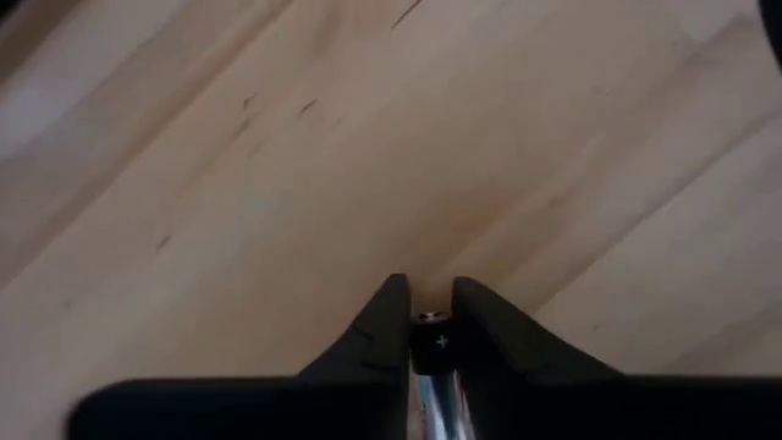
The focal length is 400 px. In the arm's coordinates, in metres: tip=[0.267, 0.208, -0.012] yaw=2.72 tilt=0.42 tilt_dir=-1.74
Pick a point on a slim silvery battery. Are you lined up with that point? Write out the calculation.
Slim silvery battery: pixel (436, 368)
Spot straight below the gripper: (430, 292)
Error right in the image: about 0.002 m
Error up in the image: about -0.016 m
Image right, in the arm's axes = (cos(yaw), sin(yaw)) = (cos(2.72), sin(2.72)) = (-0.912, 0.409)
Image up, in the arm's axes = (-sin(yaw), cos(yaw)) = (-0.409, -0.912)
Move = error right * image right + error up * image up = 0.002 * (-0.912, 0.409) + (-0.016) * (-0.409, -0.912) = (0.005, 0.015) m
Goal = tip + move = (0.267, 0.208) + (0.005, 0.015) = (0.272, 0.223) m
Length of the move = sqrt(0.005^2 + 0.015^2) = 0.016 m
Lined up (within 0.02 m)? 0.016 < 0.02, so yes
